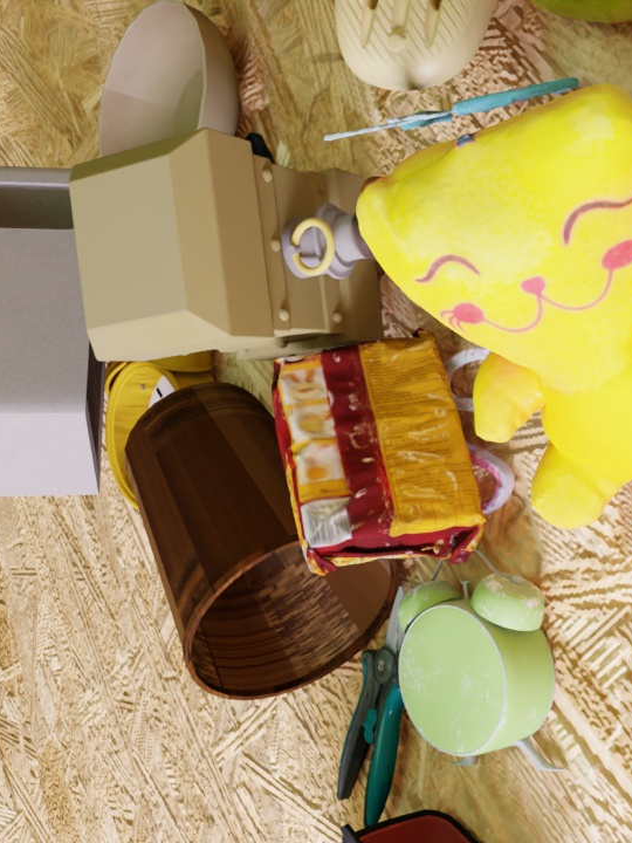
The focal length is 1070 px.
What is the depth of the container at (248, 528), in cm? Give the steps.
Opposite edges: (134, 426), (336, 669)
Physical size parallel to the image plane ≈ 19.7 cm
Apparent size = √((336 − 134)² + (669 − 426)²) = 316 px
Depth = focal length × physical size / apparent size = 1070 × 19.7 / 316 = 66.7 cm
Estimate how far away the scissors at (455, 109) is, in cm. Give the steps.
Opposite edges: (327, 141), (579, 80)
Physical size parallel to the image plane ≈ 13.9 cm
Apparent size = √((579 − 327)² + (141 − 80)²) = 259 px
Depth = focal length × physical size / apparent size = 1070 × 13.9 / 259 = 57.4 cm
